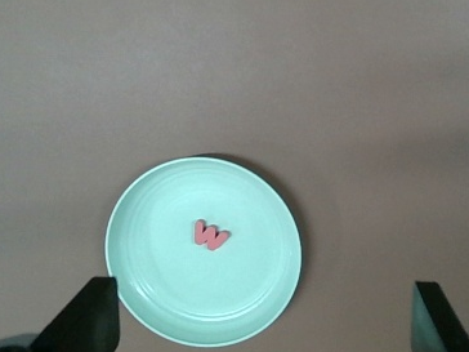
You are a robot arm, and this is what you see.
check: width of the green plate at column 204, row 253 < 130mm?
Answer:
No.
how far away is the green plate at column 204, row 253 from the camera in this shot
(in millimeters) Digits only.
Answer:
523
